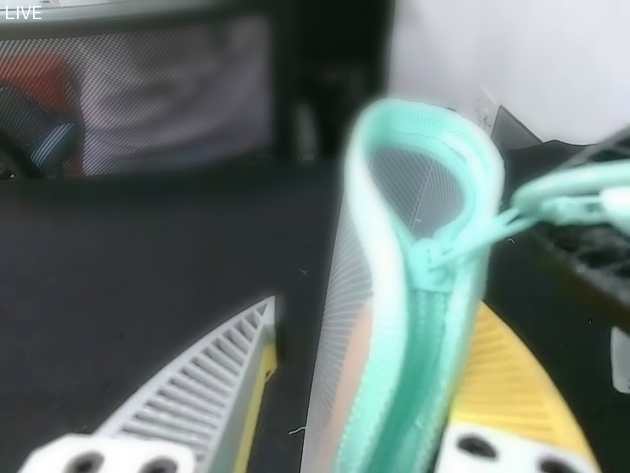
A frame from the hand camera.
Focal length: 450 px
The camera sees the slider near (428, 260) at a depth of 9.3 centimetres.
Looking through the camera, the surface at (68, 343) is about 33.7 centimetres away.
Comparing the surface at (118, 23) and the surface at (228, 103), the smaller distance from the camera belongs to the surface at (118, 23).
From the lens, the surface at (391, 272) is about 9.1 centimetres away.
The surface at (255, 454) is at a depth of 27.3 centimetres.
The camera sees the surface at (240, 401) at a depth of 9.4 centimetres.
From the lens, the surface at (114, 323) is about 35.0 centimetres away.
